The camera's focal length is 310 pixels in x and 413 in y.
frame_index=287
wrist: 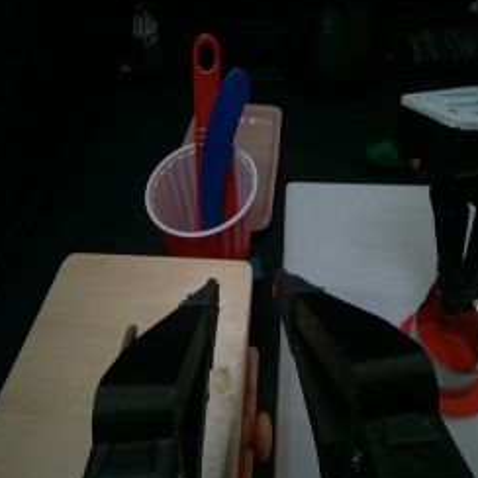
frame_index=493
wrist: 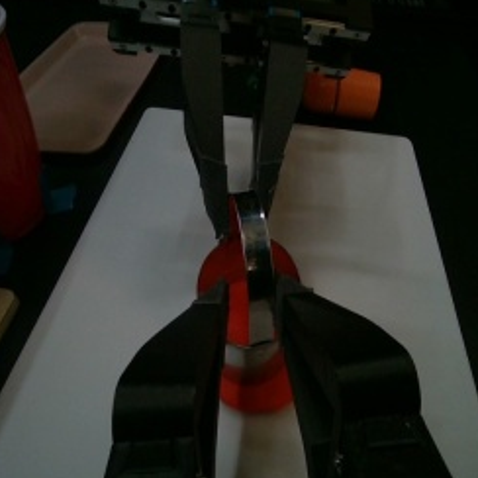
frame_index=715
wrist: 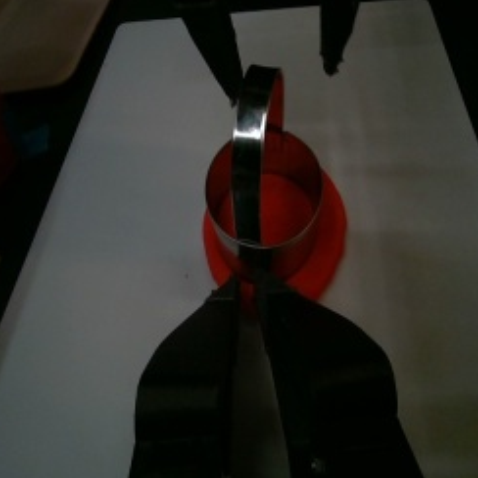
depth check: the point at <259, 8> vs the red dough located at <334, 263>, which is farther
The point at <259, 8>
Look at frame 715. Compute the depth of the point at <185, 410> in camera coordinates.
Roughly 2.7 in
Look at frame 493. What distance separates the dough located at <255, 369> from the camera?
Roughly 5.9 in
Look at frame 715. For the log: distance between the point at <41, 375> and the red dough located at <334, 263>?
Roughly 5.7 in
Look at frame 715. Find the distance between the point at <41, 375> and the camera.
Roughly 5.8 in
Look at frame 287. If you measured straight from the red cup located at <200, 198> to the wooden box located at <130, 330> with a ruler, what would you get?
Roughly 5.0 in
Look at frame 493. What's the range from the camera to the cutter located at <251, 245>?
Roughly 4.9 in
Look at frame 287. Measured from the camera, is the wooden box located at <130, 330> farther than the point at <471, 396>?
No
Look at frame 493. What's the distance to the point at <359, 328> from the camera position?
Roughly 3.4 in
